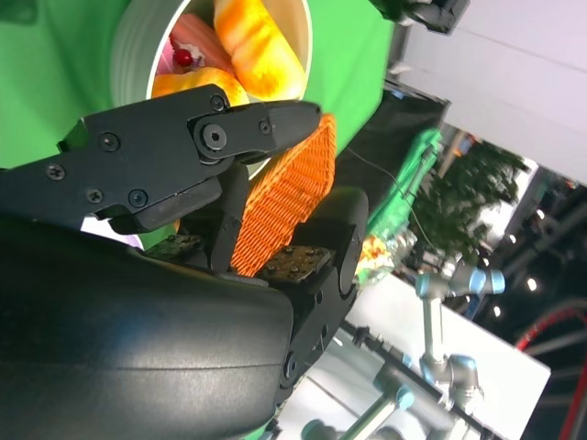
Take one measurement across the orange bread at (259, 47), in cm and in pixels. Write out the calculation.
Real size ≈ 4.2 cm
Edges: (233, 64), (281, 34)
Apparent size = √((281 − 233)² + (64 − 34)²) = 57 px
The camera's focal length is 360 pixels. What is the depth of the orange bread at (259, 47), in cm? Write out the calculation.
Distance = focal length × real size ÷ apparent size = 360 × 4.2 ÷ 57 = 26.5 cm
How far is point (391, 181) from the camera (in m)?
1.120
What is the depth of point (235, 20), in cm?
25.6
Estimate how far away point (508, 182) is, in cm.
435.7
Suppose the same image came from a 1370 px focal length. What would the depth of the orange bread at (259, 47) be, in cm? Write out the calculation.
Distance = focal length × real size ÷ apparent size = 1370 × 4.2 ÷ 57 = 100.9 cm
